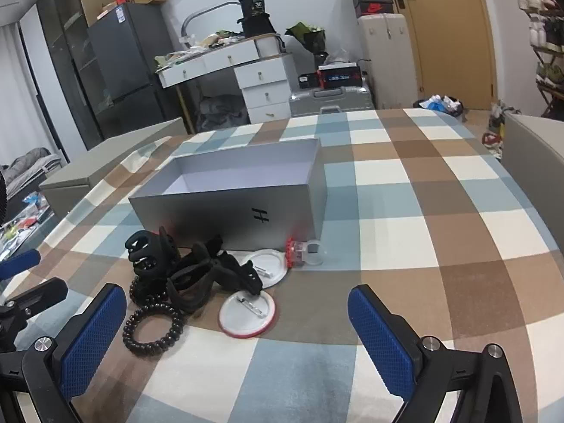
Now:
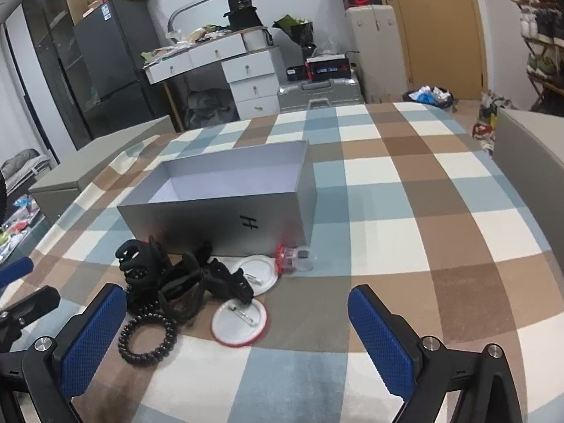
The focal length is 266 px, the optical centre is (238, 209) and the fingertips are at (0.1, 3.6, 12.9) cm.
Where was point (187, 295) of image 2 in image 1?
[196, 287]
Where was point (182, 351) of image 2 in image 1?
[188, 341]
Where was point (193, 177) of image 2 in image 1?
[205, 173]
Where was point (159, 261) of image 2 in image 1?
[169, 253]
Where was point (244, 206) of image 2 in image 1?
[256, 199]
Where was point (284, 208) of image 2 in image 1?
[295, 202]
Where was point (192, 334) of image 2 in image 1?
[199, 325]
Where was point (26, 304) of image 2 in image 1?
[32, 295]
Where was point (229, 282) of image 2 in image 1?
[239, 273]
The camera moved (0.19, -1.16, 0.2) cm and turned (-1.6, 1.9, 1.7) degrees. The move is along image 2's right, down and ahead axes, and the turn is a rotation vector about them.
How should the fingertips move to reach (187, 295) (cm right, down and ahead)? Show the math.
Same point in image 1: (196, 287)
Lens distortion: too large to triangulate
Depth ≈ 19.3 cm
Right of the camera ≈ -3.9 cm
Down from the camera ≈ 6.6 cm
Offset = (right, down, depth) − fingertips = (-3.9, 6.6, 19.3) − (0.1, 3.6, 12.9) = (-4.0, 3.0, 6.4) cm
Between the fingers? no
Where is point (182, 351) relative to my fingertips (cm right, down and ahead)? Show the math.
Same point in image 1: (188, 341)
Lens distortion: too large to triangulate
Depth ≈ 16.5 cm
Right of the camera ≈ -4.0 cm
Down from the camera ≈ 10.1 cm
Offset = (right, down, depth) − fingertips = (-4.0, 10.1, 16.5) − (0.1, 3.6, 12.9) = (-4.1, 6.5, 3.6) cm
Between the fingers? no
